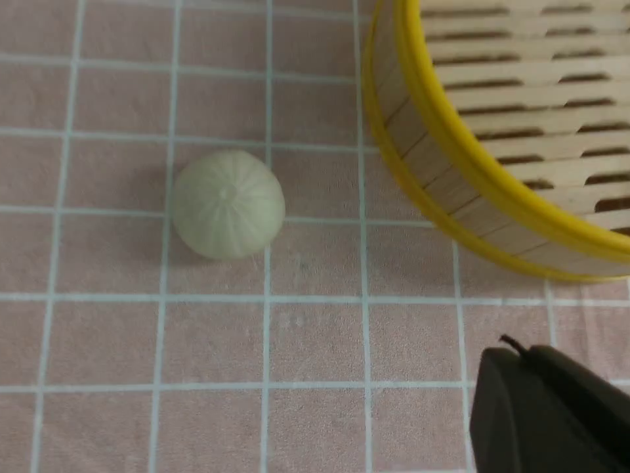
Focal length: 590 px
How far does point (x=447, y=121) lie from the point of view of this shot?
~24.7 centimeters
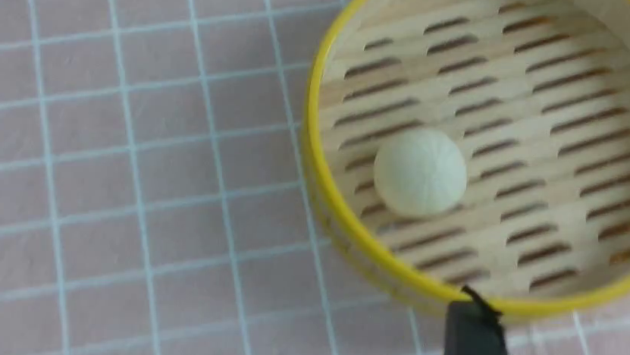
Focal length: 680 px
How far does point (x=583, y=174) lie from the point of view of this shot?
~39.4 centimeters
